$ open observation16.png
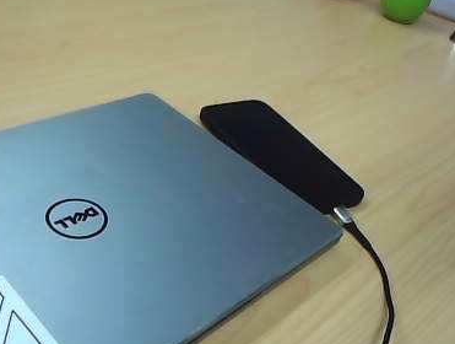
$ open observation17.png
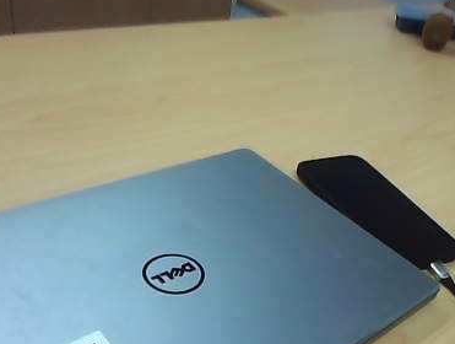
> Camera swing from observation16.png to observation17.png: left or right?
left
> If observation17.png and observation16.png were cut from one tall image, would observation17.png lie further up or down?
up
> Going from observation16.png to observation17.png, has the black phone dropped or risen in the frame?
dropped
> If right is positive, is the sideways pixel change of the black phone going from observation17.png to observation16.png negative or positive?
negative
